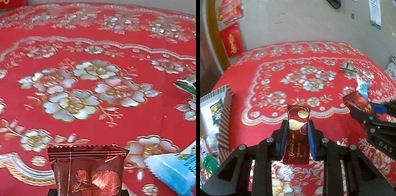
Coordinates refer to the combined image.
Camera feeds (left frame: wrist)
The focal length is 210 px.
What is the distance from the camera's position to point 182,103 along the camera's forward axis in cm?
23.4

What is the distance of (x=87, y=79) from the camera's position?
270 mm

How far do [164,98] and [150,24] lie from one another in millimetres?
270

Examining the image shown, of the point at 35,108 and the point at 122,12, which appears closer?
the point at 35,108

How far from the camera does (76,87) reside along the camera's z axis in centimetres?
25.8

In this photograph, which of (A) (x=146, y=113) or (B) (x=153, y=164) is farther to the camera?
(A) (x=146, y=113)

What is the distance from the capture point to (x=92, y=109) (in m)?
0.225

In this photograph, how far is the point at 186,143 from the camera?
18.7 centimetres

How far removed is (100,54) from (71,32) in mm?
118

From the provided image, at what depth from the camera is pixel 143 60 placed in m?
0.312

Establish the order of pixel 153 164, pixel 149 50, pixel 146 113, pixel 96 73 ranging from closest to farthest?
1. pixel 153 164
2. pixel 146 113
3. pixel 96 73
4. pixel 149 50

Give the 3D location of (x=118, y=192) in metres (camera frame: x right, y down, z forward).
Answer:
(0.011, 0.048, 0.101)

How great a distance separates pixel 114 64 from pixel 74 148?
194 millimetres

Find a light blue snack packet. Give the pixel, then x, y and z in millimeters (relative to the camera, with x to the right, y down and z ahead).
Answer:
[192, 164], at (72, 47, 141)

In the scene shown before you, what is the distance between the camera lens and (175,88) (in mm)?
257

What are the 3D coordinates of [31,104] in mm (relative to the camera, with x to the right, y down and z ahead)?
(-76, 6, 234)

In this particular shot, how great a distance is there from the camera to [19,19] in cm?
52.6

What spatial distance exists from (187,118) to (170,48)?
7.00 inches
